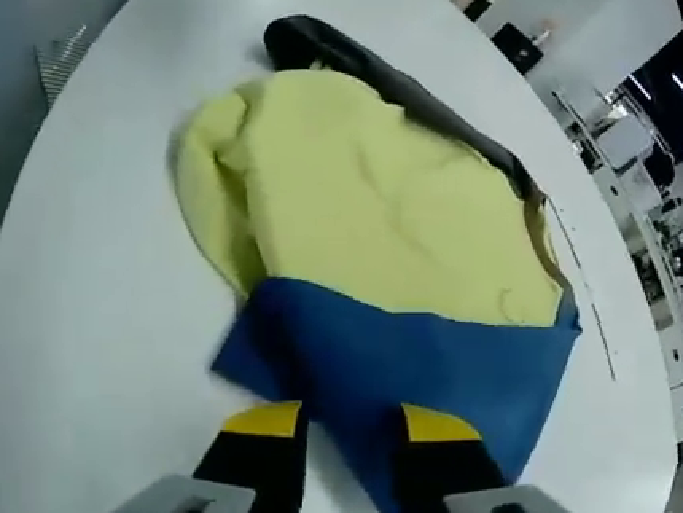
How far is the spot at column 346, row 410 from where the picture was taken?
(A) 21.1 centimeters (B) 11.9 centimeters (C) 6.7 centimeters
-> B
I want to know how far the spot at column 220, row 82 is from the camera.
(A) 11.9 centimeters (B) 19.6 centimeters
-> B
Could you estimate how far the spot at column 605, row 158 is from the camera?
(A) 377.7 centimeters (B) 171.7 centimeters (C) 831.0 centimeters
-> B
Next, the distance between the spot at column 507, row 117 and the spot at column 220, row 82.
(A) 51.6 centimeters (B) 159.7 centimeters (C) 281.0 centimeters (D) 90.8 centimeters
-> A
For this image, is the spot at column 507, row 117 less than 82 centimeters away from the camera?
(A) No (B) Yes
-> B
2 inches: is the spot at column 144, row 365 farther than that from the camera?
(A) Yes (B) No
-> A
